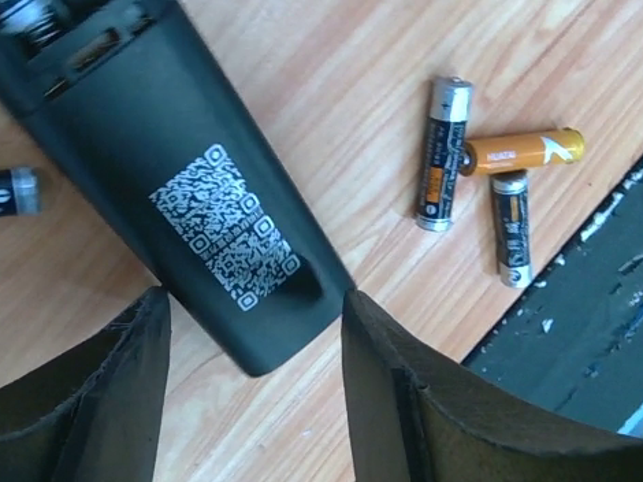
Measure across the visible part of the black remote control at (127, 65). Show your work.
True size ~ 3.8 cm
Opposite edges: (38, 143), (185, 15)
Apparent size = sqrt((185 - 38)**2 + (143 - 15)**2) = 195 px
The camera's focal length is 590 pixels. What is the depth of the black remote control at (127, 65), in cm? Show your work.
Depth = focal length * true size / apparent size = 590 * 3.8 / 195 = 11.5 cm
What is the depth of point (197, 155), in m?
0.123
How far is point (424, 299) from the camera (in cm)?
19.3
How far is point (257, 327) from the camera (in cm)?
14.3
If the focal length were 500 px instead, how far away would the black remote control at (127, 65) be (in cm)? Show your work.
Depth = focal length * true size / apparent size = 500 * 3.8 / 195 = 9.7 cm
